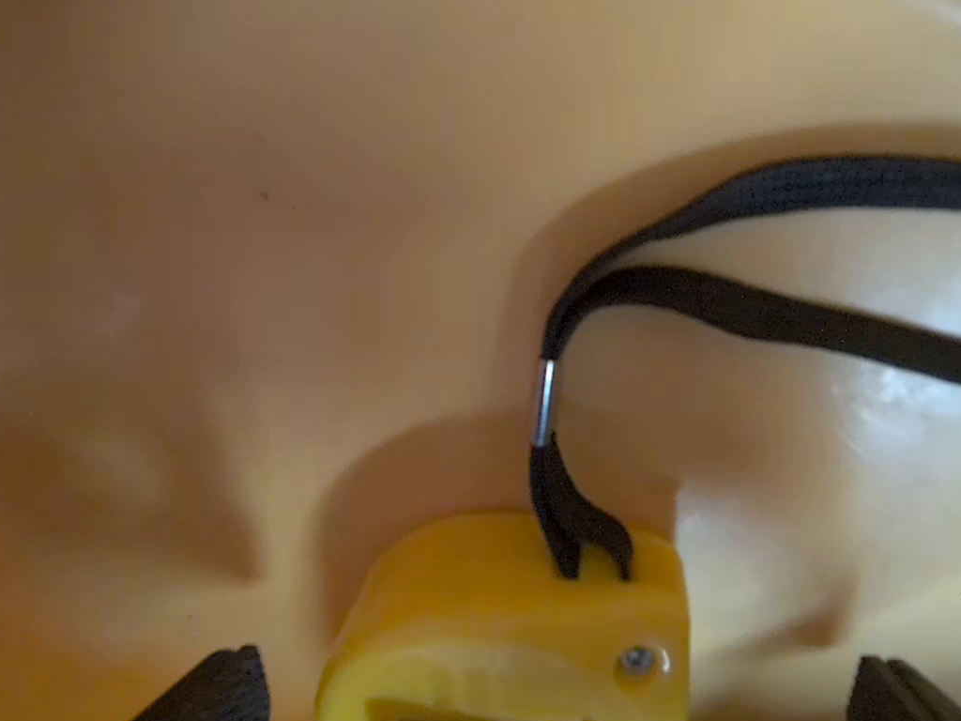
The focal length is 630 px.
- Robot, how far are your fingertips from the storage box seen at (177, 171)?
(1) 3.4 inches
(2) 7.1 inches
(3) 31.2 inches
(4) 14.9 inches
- (1)
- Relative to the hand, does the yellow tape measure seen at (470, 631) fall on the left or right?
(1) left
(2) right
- (1)
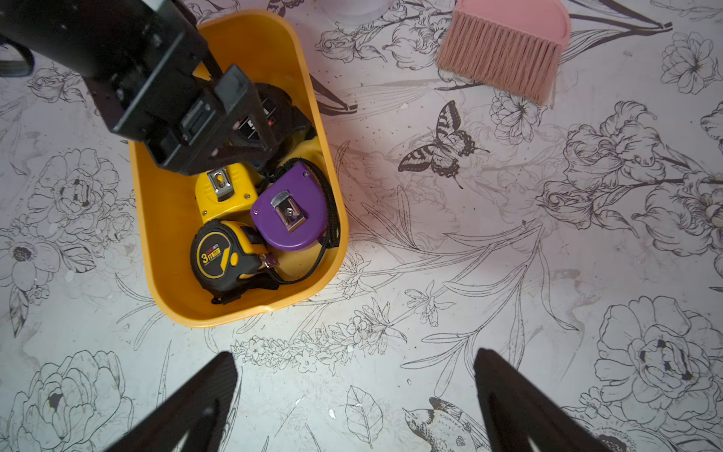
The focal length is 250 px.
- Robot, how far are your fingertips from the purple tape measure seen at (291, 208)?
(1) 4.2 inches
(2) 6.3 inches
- (2)
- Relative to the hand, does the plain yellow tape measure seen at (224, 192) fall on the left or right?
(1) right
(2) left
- (2)
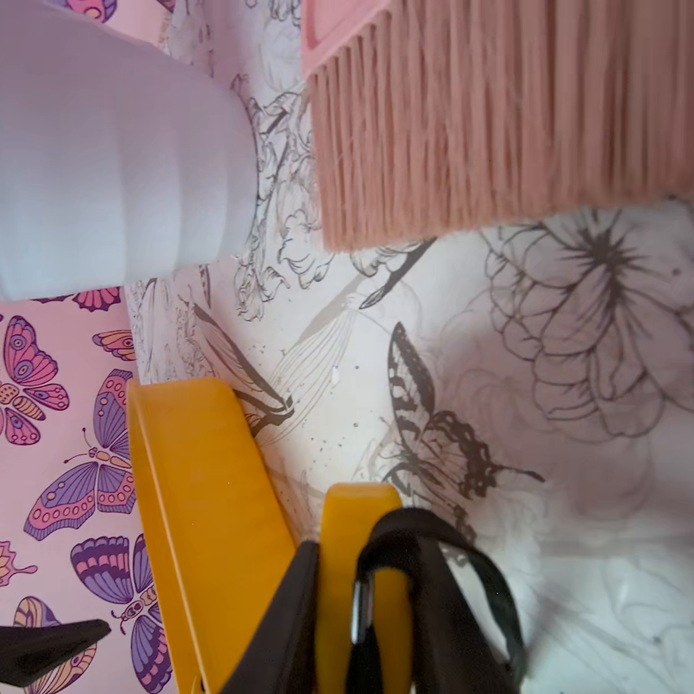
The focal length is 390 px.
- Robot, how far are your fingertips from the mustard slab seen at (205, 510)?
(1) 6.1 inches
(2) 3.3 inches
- (1)
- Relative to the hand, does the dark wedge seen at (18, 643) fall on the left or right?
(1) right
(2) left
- (2)
